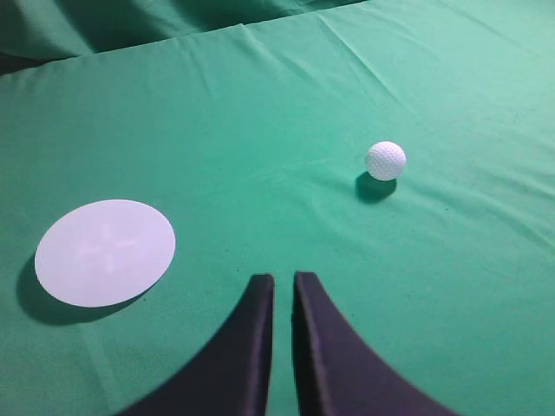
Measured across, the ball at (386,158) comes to 3.7 cm.
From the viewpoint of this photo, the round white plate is 39.3 cm away.
